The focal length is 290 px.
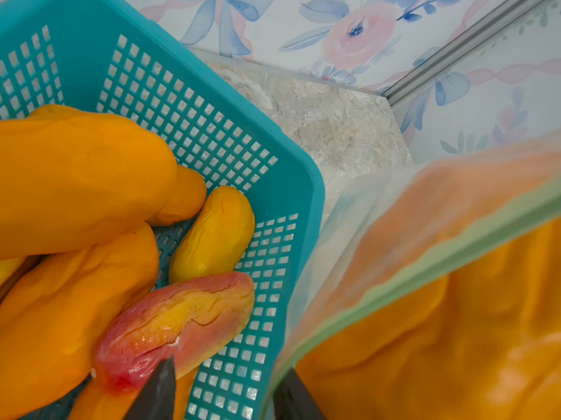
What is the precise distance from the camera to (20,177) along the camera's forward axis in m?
0.121

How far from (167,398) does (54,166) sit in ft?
0.401

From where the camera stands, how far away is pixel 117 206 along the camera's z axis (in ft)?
0.492

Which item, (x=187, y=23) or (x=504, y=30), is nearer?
(x=187, y=23)

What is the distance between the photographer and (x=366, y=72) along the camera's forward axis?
0.637 metres

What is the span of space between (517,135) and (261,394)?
2.150ft

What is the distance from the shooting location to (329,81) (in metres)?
0.600

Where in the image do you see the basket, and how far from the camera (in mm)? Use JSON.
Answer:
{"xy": [85, 1], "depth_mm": 183}

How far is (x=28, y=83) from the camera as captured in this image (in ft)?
0.570

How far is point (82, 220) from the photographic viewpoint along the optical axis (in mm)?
139

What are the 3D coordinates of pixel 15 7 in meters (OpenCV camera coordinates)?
(-0.160, -0.116, 0.147)

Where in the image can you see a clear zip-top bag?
(453, 252)

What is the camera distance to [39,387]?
144 millimetres

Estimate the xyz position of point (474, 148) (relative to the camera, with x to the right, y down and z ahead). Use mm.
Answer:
(377, -115, 665)

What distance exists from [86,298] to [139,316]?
3.7 cm

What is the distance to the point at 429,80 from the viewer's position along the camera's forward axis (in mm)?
700

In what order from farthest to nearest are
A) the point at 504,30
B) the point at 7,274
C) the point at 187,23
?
the point at 504,30, the point at 187,23, the point at 7,274

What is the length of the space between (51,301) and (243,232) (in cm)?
16.0

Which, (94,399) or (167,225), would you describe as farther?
(167,225)
